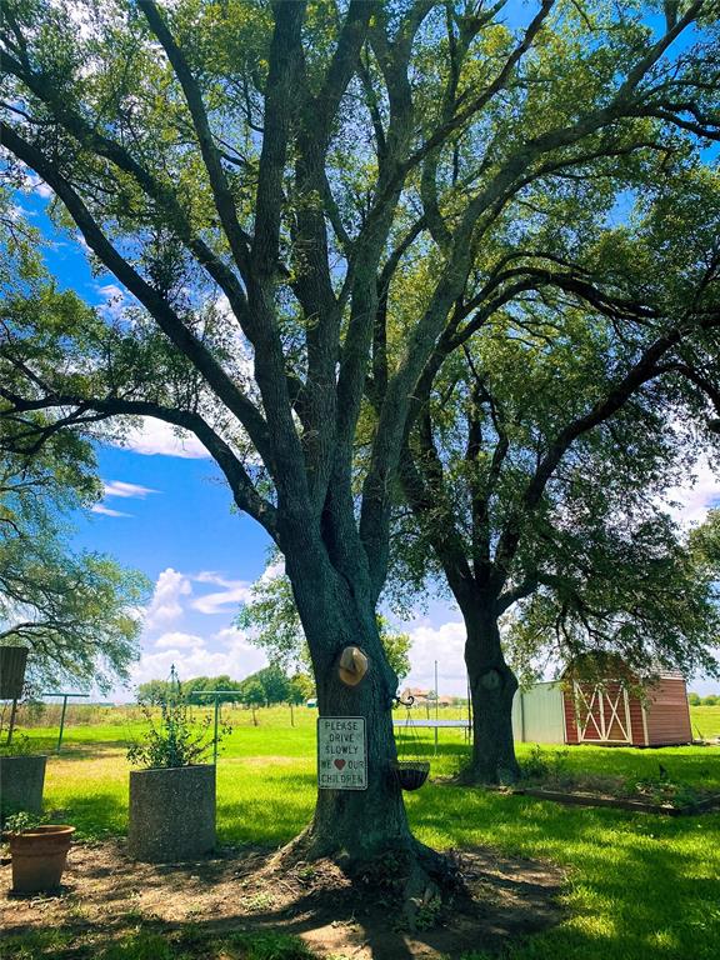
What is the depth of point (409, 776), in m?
6.414
